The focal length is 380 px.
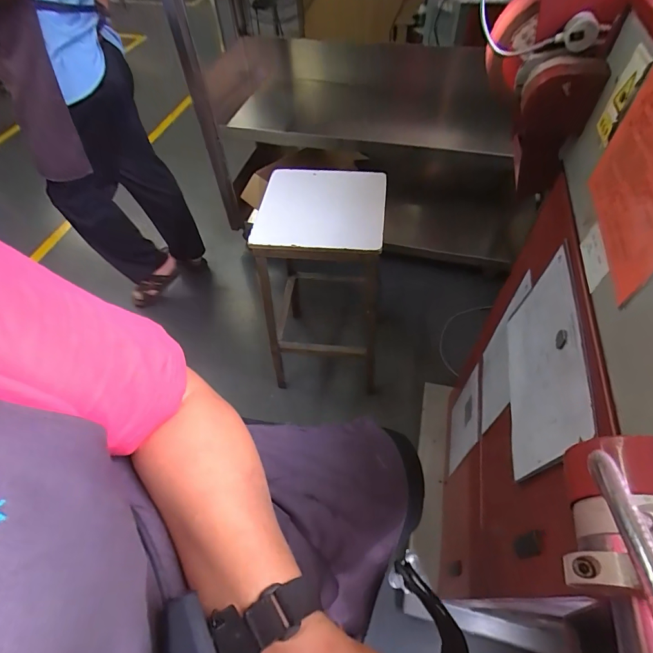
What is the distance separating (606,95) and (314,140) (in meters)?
0.86

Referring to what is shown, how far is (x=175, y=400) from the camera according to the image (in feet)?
1.03

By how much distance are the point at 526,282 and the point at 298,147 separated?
876 millimetres

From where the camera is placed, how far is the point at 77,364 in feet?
0.78

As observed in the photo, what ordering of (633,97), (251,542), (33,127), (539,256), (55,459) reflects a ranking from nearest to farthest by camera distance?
(55,459) < (251,542) < (633,97) < (539,256) < (33,127)

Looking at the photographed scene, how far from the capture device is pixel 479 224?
1.60 meters

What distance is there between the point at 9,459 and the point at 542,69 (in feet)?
2.22

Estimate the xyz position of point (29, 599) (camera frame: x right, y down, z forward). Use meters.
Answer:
(-0.124, 0.115, 0.160)

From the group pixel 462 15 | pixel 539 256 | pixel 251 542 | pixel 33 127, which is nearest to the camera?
pixel 251 542

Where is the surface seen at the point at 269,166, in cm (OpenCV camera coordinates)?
(-20.0, -55.8, 133.4)

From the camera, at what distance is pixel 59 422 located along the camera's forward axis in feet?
0.66

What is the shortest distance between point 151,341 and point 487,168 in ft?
4.17

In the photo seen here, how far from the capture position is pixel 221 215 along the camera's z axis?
1613 millimetres

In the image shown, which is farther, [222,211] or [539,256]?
[222,211]

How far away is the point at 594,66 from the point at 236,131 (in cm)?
101.5

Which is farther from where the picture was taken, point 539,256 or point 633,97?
point 539,256

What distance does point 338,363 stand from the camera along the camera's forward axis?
135.1 centimetres

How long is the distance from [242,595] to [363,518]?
284 mm

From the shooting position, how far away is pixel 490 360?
2.802 ft

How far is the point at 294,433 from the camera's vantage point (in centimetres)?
52.2

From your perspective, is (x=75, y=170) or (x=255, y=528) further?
(x=75, y=170)

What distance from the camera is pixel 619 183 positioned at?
418 millimetres

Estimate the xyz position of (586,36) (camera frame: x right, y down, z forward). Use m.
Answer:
(0.333, -0.371, 0.489)
